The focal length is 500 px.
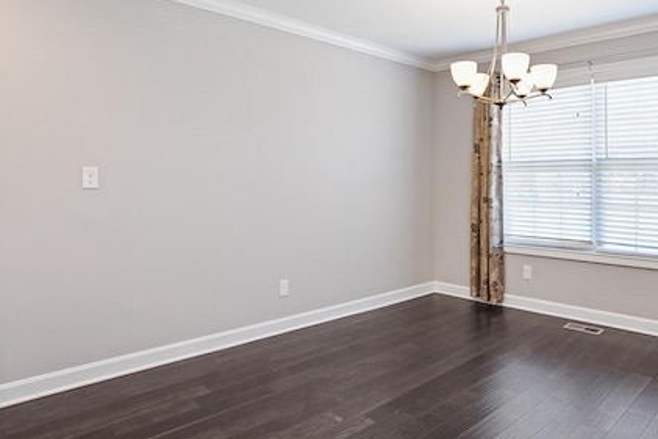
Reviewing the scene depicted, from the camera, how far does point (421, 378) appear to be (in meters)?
3.11

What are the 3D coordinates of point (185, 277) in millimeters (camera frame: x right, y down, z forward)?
(-960, 388, 3607)

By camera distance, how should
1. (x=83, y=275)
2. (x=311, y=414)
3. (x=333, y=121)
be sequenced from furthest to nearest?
(x=333, y=121), (x=83, y=275), (x=311, y=414)

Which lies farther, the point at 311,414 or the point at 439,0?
the point at 439,0

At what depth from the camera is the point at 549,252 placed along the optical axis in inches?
174

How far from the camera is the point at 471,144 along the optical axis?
498 centimetres

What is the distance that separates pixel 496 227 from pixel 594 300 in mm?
1101

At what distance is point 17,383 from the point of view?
303 centimetres

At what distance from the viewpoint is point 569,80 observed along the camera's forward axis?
4.16 meters

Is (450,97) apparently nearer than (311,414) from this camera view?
No

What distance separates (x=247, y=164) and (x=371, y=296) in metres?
1.79

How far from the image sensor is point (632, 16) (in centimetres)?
352

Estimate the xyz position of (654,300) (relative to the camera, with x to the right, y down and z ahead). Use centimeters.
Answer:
(260, 66, 373)

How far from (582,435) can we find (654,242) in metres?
2.13

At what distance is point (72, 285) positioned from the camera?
3.17 metres

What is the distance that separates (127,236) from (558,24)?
11.7 ft

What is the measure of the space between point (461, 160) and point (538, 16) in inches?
68.9

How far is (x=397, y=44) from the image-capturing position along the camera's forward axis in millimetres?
4569

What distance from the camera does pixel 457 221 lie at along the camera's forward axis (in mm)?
5160

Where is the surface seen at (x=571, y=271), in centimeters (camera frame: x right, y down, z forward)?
(217, 46, 426)

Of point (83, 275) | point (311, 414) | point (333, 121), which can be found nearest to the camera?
point (311, 414)

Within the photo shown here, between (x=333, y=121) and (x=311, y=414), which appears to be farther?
(x=333, y=121)

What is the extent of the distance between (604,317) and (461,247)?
1546 millimetres
